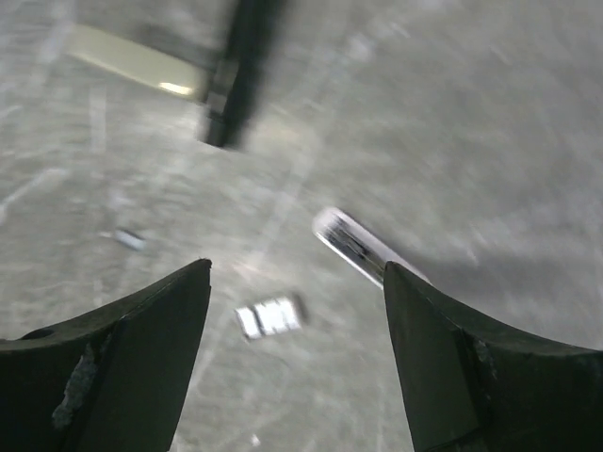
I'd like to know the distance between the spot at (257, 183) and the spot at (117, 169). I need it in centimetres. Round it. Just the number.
14
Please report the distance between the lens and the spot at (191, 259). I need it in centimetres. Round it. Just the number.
34
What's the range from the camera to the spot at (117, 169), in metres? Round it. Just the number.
0.34
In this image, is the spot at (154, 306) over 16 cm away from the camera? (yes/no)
no
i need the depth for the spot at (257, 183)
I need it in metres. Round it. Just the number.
0.32
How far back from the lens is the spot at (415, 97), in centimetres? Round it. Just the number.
28
